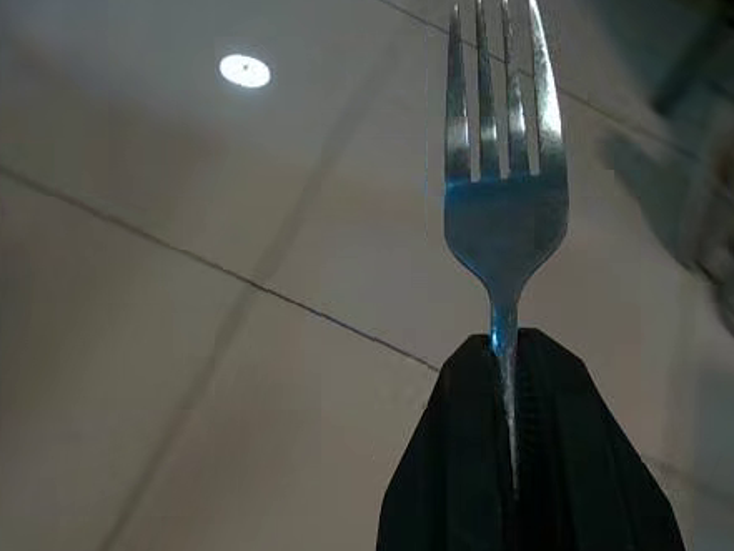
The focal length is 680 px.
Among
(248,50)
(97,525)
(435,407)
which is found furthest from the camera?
(248,50)

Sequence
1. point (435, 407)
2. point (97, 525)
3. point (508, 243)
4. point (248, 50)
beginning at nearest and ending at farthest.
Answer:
point (435, 407), point (508, 243), point (97, 525), point (248, 50)

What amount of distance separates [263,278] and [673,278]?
59.6cm

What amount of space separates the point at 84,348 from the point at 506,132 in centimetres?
79.5

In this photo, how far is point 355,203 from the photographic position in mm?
943

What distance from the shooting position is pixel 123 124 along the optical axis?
37.00 inches

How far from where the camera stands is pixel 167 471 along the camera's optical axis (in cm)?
76.5

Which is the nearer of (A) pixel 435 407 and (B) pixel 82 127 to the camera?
(A) pixel 435 407

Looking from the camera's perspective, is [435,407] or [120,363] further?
[120,363]

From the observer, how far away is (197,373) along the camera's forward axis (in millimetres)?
813

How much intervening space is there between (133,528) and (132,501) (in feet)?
0.094

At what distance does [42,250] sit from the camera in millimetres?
869

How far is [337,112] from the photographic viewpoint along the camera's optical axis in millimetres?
1019

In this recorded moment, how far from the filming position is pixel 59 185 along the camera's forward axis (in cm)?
89.4

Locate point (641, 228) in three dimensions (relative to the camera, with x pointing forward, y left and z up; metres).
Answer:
(1.010, -0.426, 0.073)

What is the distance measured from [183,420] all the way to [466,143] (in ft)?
2.365

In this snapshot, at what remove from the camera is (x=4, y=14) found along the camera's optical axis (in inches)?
38.73

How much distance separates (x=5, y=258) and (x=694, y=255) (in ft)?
3.095

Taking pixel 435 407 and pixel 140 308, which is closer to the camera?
pixel 435 407

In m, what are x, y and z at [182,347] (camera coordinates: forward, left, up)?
(0.825, 0.218, -0.085)

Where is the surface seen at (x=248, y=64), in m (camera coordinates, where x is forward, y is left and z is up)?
(1.029, 0.176, 0.319)

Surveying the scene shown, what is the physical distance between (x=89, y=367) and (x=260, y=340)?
0.199m

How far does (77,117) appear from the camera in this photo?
0.933 m
